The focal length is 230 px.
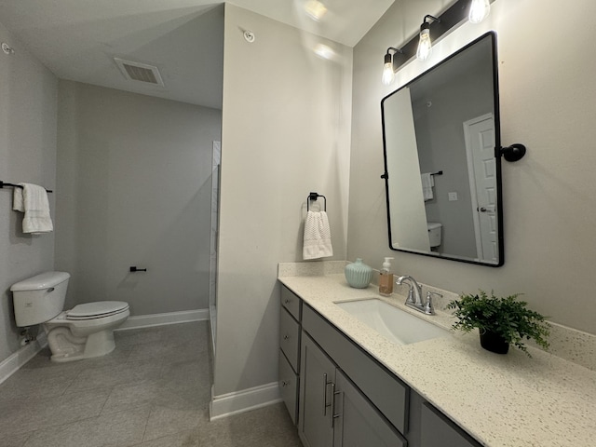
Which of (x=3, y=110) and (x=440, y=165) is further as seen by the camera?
(x=3, y=110)

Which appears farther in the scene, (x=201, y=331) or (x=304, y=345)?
(x=201, y=331)

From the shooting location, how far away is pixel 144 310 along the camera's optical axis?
8.37 feet

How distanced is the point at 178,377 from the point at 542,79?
2641 millimetres

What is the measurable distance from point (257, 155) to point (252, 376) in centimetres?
147

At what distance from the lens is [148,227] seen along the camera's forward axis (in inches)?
101

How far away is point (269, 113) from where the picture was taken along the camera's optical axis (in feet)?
5.04

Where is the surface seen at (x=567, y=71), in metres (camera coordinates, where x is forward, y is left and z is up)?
(0.73, -0.87, 0.49)

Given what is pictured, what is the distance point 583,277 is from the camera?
69 cm

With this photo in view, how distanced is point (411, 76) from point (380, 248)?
102 centimetres

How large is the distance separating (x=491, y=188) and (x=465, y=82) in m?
0.49

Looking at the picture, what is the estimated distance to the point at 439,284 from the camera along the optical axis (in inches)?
44.1

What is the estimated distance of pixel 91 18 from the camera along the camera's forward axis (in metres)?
1.57

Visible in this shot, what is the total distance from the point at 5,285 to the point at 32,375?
713 millimetres

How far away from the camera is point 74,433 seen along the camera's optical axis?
1286 mm

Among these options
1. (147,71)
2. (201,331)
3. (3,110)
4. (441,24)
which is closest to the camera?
(441,24)

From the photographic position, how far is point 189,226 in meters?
2.71

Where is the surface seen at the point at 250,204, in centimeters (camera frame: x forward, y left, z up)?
(150, 31, 13)

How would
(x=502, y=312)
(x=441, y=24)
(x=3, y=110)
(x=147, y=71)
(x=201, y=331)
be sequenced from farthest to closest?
1. (x=201, y=331)
2. (x=147, y=71)
3. (x=3, y=110)
4. (x=441, y=24)
5. (x=502, y=312)

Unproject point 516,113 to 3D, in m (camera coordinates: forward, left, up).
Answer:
(0.85, -0.81, 0.41)

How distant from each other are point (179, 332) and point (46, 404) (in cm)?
104

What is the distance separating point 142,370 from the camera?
1.85 meters

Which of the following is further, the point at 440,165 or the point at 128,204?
the point at 128,204
